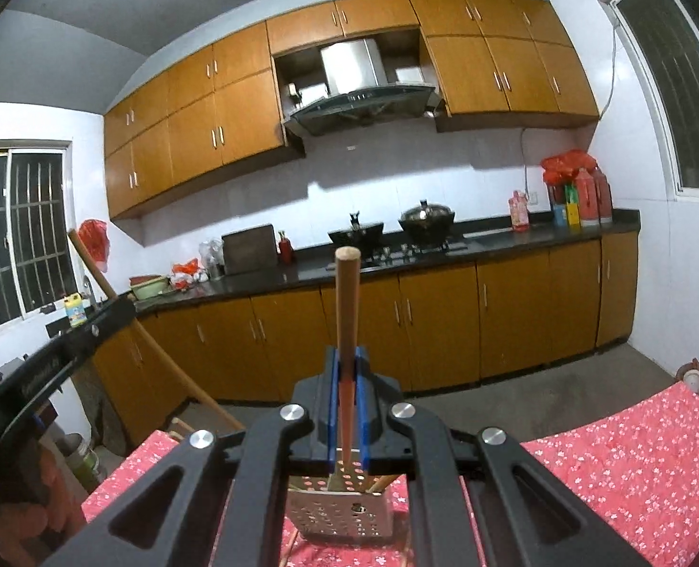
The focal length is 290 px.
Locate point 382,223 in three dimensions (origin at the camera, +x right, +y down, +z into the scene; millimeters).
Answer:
(180, -323, 1562)

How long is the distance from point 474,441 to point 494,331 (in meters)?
1.483

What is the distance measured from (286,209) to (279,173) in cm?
26.3

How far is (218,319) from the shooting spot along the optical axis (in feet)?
5.031

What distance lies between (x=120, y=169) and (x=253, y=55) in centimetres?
133.3

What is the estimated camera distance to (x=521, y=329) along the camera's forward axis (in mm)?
1332

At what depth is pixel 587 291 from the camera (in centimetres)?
122.3

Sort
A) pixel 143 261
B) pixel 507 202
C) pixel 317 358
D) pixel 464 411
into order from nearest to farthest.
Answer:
1. pixel 464 411
2. pixel 317 358
3. pixel 507 202
4. pixel 143 261

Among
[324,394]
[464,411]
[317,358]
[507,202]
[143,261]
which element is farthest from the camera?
[143,261]

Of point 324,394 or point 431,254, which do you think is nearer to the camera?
point 324,394

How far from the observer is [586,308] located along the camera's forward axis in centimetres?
124.5

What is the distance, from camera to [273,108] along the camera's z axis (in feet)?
4.637

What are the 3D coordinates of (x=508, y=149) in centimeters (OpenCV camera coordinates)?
(108.0, -90.7, 161.9)

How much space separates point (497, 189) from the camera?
1695 millimetres

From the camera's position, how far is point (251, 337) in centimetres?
153.1

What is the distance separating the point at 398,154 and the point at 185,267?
1.756 metres

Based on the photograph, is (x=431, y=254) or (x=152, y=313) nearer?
(x=431, y=254)

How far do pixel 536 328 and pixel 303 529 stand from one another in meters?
1.485

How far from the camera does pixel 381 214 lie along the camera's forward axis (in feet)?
6.043

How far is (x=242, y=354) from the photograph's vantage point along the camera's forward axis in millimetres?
1568

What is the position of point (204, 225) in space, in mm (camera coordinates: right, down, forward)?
(-1110, -444, 2030)

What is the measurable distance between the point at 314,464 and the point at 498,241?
1580 millimetres
